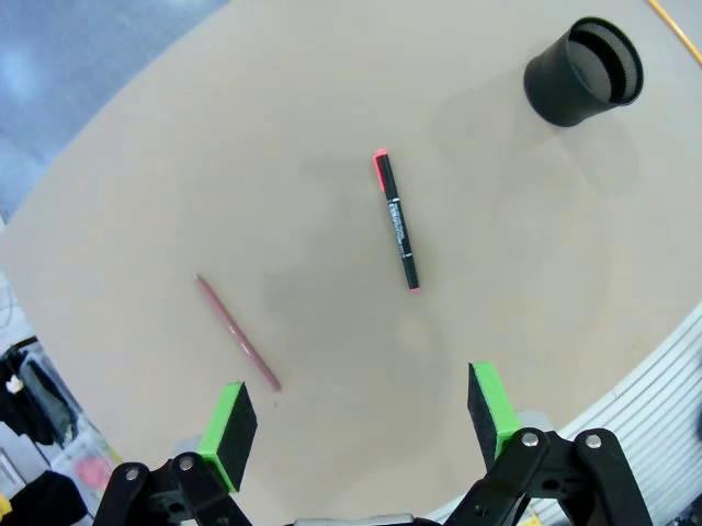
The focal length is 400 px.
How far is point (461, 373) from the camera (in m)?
0.388
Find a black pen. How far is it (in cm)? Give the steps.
Location: (381, 158)
Edges: (378, 149), (416, 291)
Apparent size = √((416 - 378)² + (291 - 149)²) = 147 px
Actual size ≈ 13.7 cm
Depth = focal length · actual size / apparent size = 400 · 13.7 / 147 = 37.3 cm
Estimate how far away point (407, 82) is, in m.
0.353
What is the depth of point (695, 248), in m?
0.363
